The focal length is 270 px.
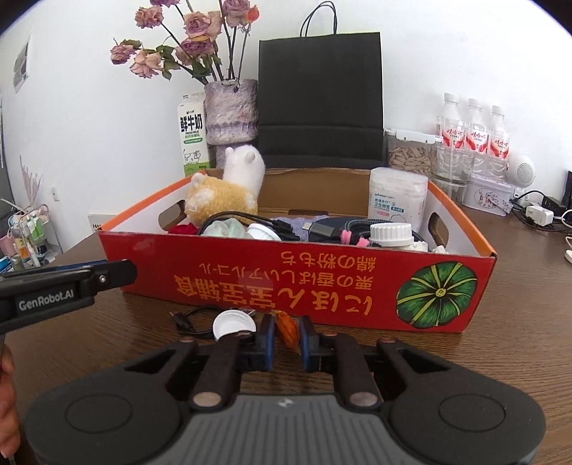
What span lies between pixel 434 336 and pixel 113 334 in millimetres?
262

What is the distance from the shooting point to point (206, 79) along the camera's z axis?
1.597 feet

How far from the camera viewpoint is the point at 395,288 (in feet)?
0.53

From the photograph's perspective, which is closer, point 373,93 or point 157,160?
point 373,93

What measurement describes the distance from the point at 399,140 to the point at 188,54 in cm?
49.6

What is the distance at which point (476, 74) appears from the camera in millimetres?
371

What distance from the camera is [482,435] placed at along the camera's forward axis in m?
0.03

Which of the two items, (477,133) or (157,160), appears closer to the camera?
(477,133)

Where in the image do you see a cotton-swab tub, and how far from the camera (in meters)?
(397,200), 0.267 meters

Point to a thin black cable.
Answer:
(183, 322)

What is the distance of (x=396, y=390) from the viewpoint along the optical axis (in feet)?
0.21

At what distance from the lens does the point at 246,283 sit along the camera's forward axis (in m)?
0.19

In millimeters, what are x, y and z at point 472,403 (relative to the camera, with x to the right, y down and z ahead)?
(44, 35, 45)

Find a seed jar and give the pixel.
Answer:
(409, 154)

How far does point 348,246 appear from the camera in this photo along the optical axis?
6.02 inches

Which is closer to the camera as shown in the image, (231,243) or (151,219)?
(231,243)

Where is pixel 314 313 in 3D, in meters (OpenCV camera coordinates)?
(0.020, 0.040, 0.189)

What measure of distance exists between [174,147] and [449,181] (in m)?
0.73

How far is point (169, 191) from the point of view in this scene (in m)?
0.31

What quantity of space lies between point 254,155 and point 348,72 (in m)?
0.28
